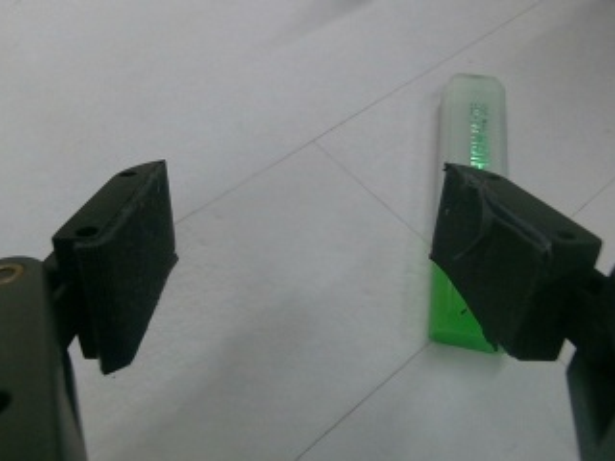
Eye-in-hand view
Measured from the camera, point (464, 392) is 13.0 centimeters away.
Between point (502, 31) and the highlighter at (471, 127), the one that lies farther from the camera is point (502, 31).
Comparing point (448, 242) and point (170, 75), the smaller distance from the camera belongs to point (448, 242).
The depth of point (475, 175) is 10.0 centimeters.
The distance between the lens and point (391, 89) is 20.3 centimeters.
Relative to the camera, point (491, 97) sits at a depth of 18.0 centimeters.
